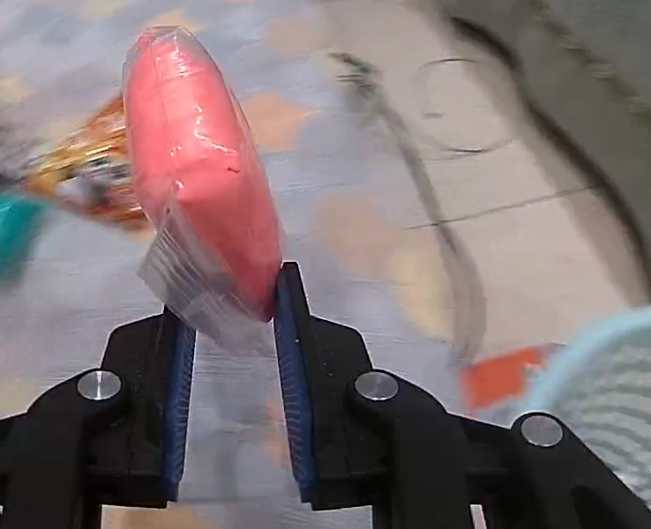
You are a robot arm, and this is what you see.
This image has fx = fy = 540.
[request] Is the spot at (593,112) more than 400 mm from where the picture was taken? Return a boolean.
[reply] True
[request] Is the spot at (574,86) more than 400 mm from where the picture was taken? Return a boolean.
[reply] True
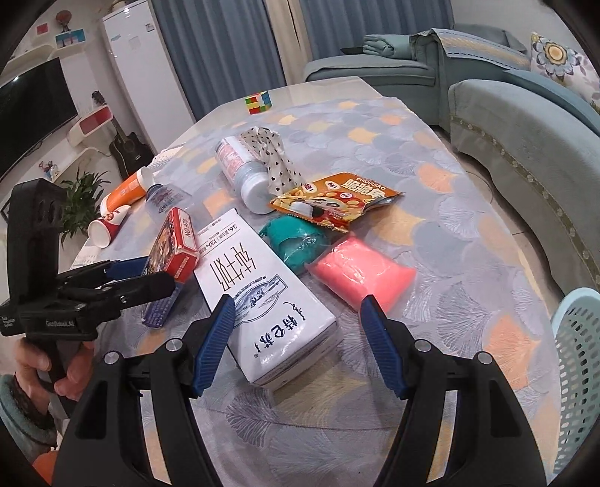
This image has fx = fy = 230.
[request] Is the spot at (396,410) more than 40 mm from where the picture was taken? Return a boolean.
[reply] True
[request] Is the spot at (342,310) more than 220 mm from where the picture was taken? Return a boolean.
[reply] False
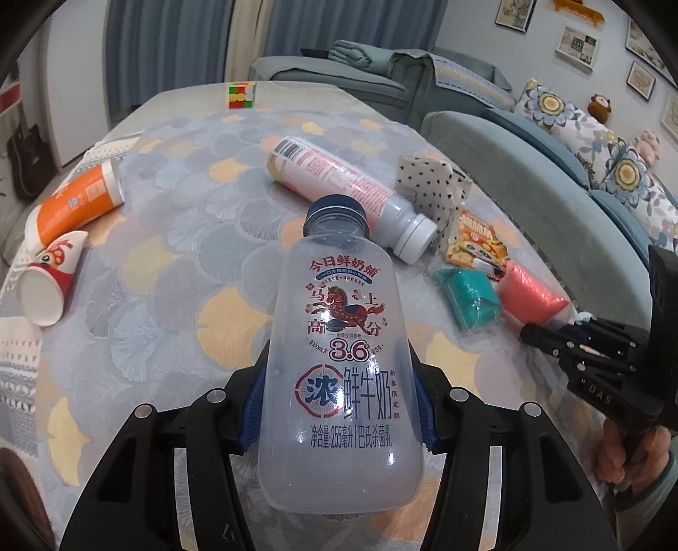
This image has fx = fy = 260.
[request] Is the spot at (247,325) more than 230 mm from where the picture was taken? Return a boolean.
[reply] False
[request] Is the spot at (288,245) more than 400 mm from where the picture was taken? Return a boolean.
[reply] False
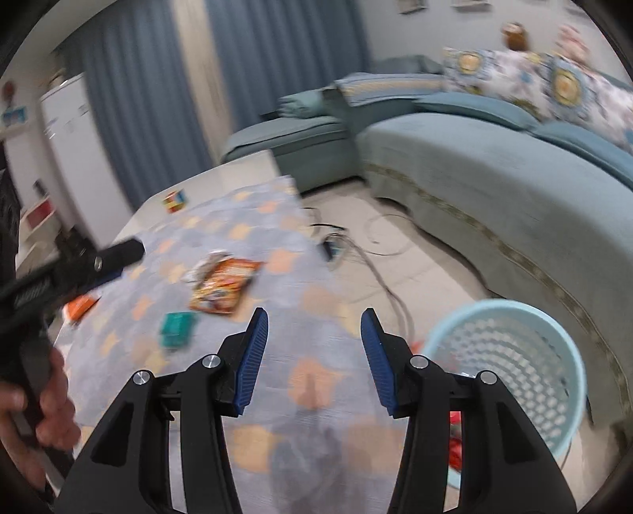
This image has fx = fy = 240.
[request] Is the spot at (376,404) more than 73 mm from where the picture was taken? Return a boolean.
[reply] True
[request] Is the spot at (219,192) more than 300 mm from where the picture was taken? Return a boolean.
[reply] True
